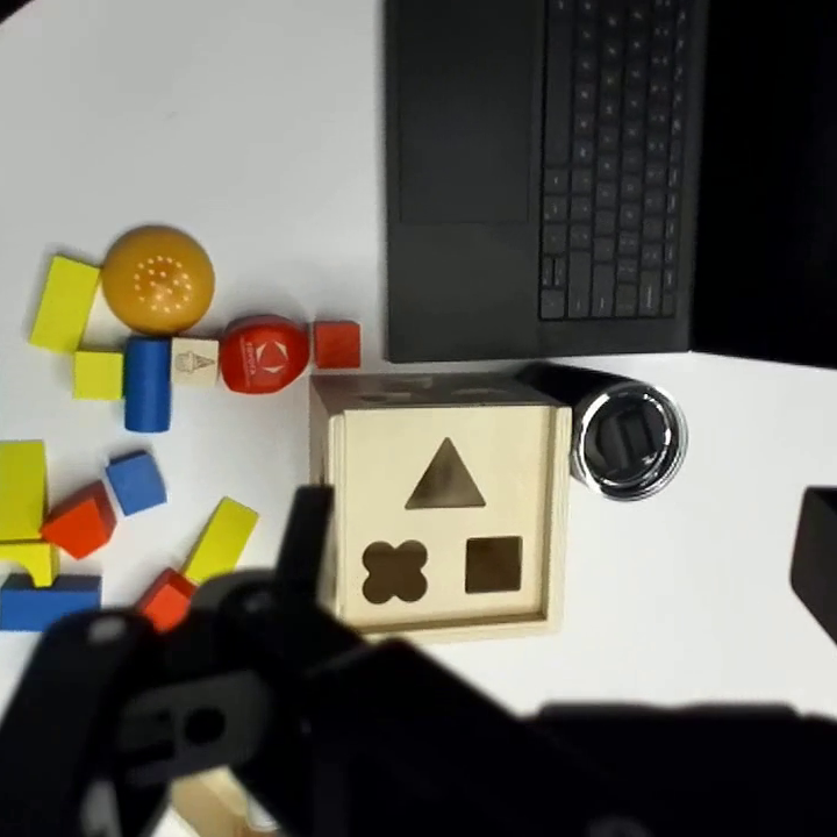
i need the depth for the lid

0.490 meters

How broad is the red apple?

0.057 meters

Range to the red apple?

0.536 meters

